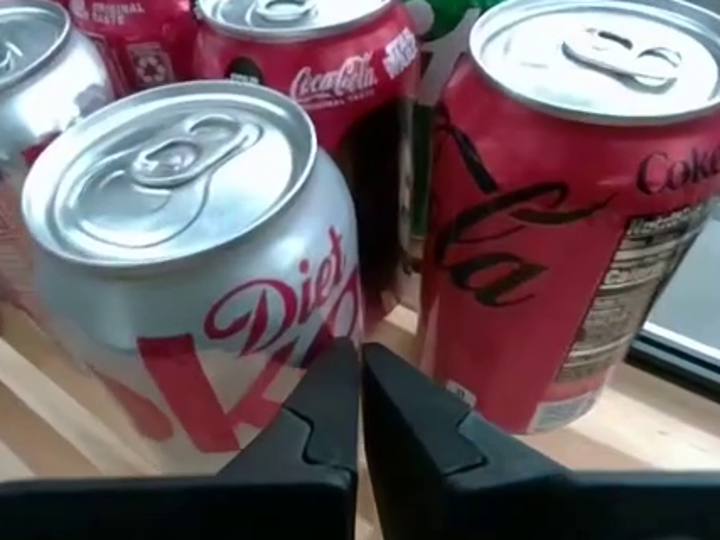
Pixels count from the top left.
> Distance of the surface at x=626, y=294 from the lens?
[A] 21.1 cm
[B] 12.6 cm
[B]
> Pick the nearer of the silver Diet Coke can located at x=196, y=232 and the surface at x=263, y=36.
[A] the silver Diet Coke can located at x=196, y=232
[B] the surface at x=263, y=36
[A]
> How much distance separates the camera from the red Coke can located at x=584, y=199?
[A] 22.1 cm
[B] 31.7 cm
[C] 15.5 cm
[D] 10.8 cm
[D]
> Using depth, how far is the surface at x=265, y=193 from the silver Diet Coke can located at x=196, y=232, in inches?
0.6 in.
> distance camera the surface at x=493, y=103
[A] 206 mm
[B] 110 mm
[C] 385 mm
[B]
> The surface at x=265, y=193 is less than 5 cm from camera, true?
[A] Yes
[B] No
[B]
